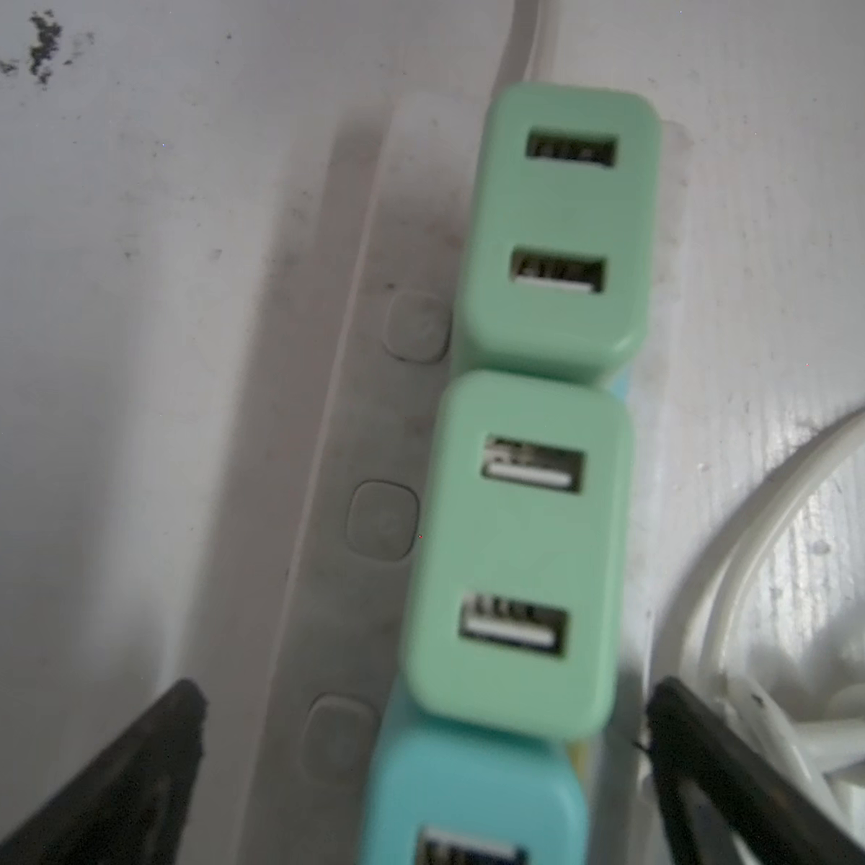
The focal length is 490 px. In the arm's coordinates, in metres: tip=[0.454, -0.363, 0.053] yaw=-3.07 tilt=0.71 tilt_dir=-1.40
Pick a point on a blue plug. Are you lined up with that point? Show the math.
Blue plug: at (477, 793)
Spot straight below the gripper: (421, 702)
Offset right in the image ≈ 0.010 m
Offset up in the image ≈ 0.002 m
Image right, in the arm's axes = (cos(yaw), sin(yaw)) = (cos(-3.07), sin(-3.07)) = (-0.997, -0.072)
Image up, in the arm's axes = (-sin(yaw), cos(yaw)) = (0.072, -0.997)
Move = offset right * image right + offset up * image up = 0.010 * (-0.997, -0.072) + 0.002 * (0.072, -0.997) = (-0.010, -0.003) m
Goal = tip + move = (0.454, -0.363) + (-0.010, -0.003) = (0.444, -0.366) m
Distance to move = sqrt((-0.010)^2 + (-0.003)^2) = 0.010 m
Lined up (within 0.02 m)? 0.010 < 0.02, so yes
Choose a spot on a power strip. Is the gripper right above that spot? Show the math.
Power strip: at (335, 449)
Spot straight below the gripper: (421, 702)
Offset right in the image ≈ -0.019 m
Offset up in the image ≈ 0.047 m
Image right, in the arm's axes = (cos(yaw), sin(yaw)) = (cos(-3.07), sin(-3.07)) = (-0.997, -0.072)
Image up, in the arm's axes = (-sin(yaw), cos(yaw)) = (0.072, -0.997)
Move = offset right * image right + offset up * image up = -0.019 * (-0.997, -0.072) + 0.047 * (0.072, -0.997) = (0.022, -0.045) m
Goal = tip + move = (0.454, -0.363) + (0.022, -0.045) = (0.476, -0.408) m
Distance to move = sqrt(0.022^2 + (-0.045)^2) = 0.050 m
Lined up (within 0.02 m)? 0.050 >= 0.02, so no
